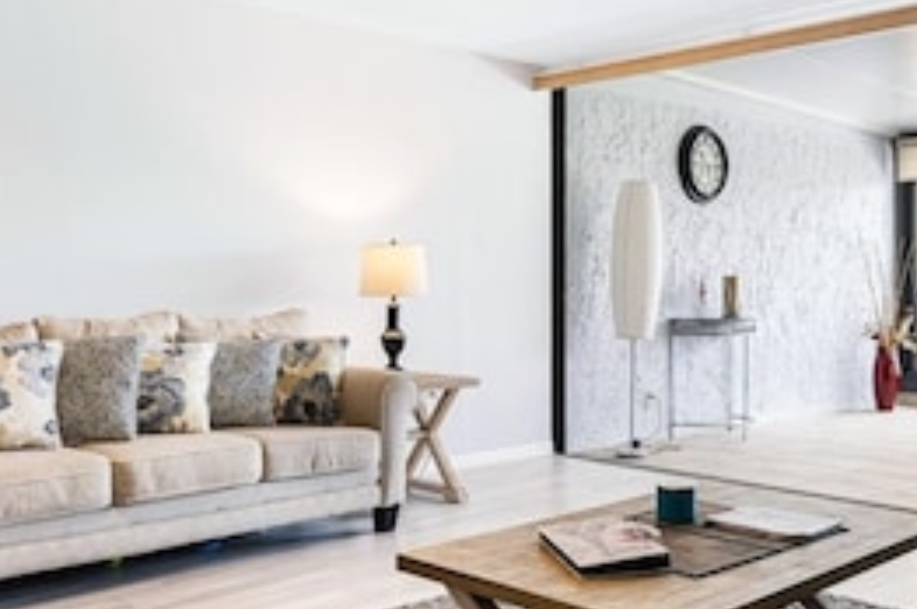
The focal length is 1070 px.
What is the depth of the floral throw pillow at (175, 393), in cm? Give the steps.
Edges: (175, 340), (175, 434)
Physical size ≈ 34.1 cm
Size in pixels = 434 − 340 = 94 px
Depth = focal length × physical size ÷ size in pixels = 1070 × 34.1 ÷ 94 = 388.2 cm
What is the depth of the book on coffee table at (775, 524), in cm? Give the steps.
Edges: (709, 514), (839, 533)
Physical size ≈ 29.2 cm
Size in pixels = √((839 − 709)² + (533 − 514)²) = 131 px
Depth = focal length × physical size ÷ size in pixels = 1070 × 29.2 ÷ 131 = 238.5 cm
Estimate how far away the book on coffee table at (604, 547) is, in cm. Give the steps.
Edges: (546, 550), (665, 542)
Physical size ≈ 23.5 cm
Size in pixels = √((665 − 546)² + (550 − 542)²) = 119 px
Depth = focal length × physical size ÷ size in pixels = 1070 × 23.5 ÷ 119 = 211.3 cm
